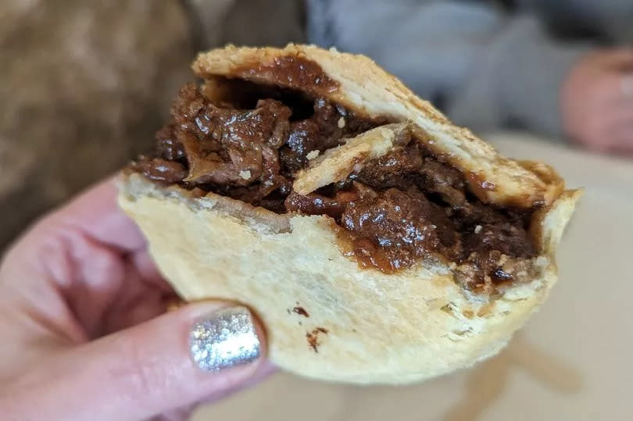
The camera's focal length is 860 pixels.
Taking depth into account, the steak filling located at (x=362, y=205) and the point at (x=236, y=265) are 33mm apart.
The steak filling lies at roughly 155mm from the camera.
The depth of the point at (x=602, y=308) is 216mm.
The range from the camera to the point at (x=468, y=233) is 158mm.
